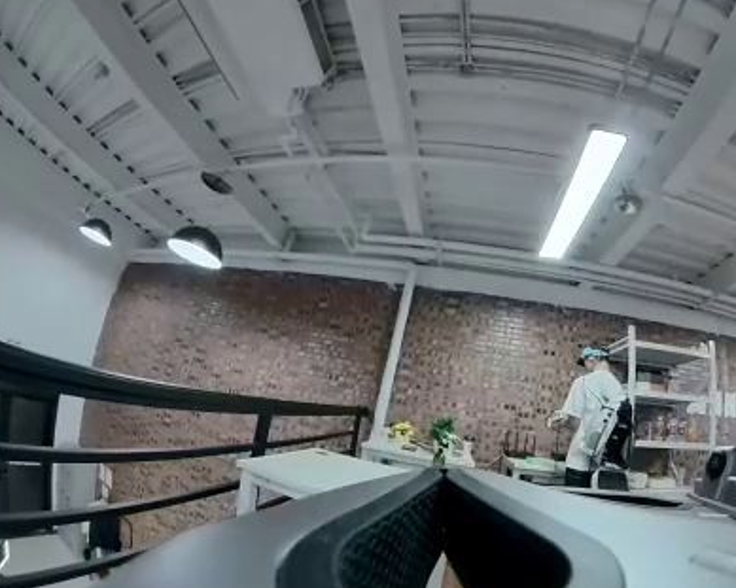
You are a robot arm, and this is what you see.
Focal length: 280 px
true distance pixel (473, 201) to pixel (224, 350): 331 cm
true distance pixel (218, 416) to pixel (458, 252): 331 cm
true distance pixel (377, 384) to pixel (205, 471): 238 cm
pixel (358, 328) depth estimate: 310 cm
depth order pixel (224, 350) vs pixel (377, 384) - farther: Pixel (224, 350)
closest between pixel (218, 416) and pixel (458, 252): Pixel (458, 252)
